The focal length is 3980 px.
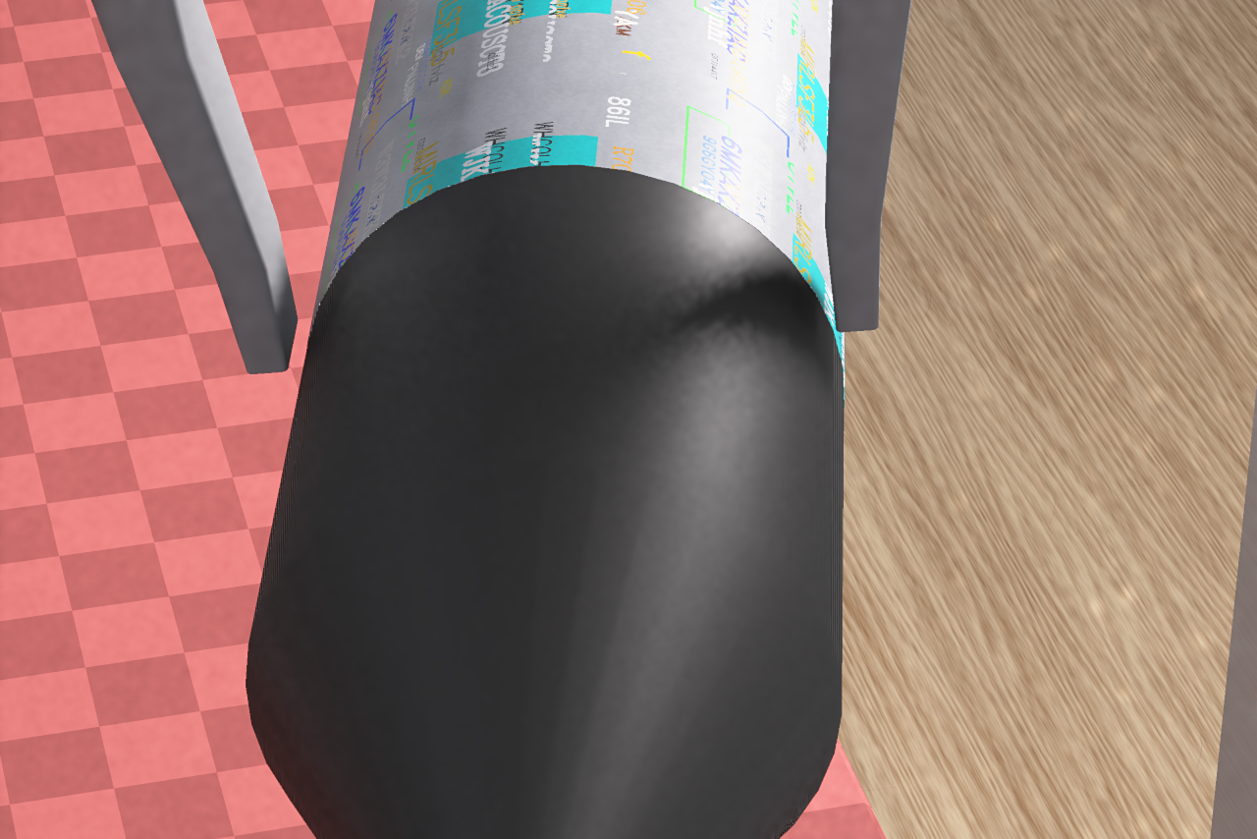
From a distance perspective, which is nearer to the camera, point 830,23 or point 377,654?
point 377,654

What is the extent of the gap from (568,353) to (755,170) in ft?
0.240

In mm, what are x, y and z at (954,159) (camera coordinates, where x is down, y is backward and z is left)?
(-182, -2789, -228)

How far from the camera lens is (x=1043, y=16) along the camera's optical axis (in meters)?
2.970

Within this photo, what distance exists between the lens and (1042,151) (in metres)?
2.798

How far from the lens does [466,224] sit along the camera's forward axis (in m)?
0.614

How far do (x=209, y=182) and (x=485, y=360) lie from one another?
0.063m

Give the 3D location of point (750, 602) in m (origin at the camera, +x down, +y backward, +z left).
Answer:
(0.026, -0.563, -0.017)

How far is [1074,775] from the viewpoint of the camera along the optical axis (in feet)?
7.250

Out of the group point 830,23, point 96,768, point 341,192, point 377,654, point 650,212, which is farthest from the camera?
point 96,768

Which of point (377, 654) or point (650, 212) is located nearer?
point (377, 654)

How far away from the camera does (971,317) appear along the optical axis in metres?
2.613

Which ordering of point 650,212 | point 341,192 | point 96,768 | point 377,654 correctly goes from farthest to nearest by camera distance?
point 96,768
point 341,192
point 650,212
point 377,654

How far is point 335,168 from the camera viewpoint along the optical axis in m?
1.222

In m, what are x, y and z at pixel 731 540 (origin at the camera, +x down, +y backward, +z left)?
(0.017, -0.564, -0.015)

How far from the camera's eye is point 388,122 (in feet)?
2.167

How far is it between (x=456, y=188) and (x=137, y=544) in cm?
44.6

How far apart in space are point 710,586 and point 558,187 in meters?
0.086

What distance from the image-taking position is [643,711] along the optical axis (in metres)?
0.548

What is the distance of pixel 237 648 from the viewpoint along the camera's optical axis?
1.015 m

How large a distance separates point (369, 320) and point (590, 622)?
8.0cm
